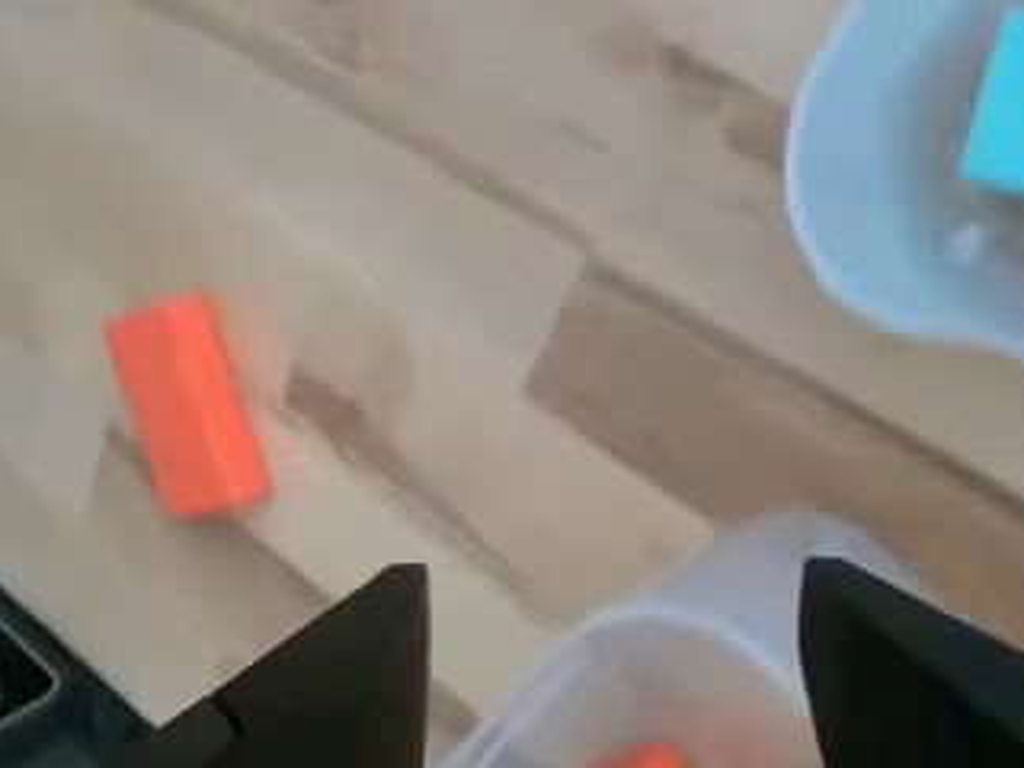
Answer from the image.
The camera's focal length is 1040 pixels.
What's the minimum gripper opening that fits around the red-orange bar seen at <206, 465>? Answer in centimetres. 3.1
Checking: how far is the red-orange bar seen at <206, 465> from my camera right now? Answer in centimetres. 29.2
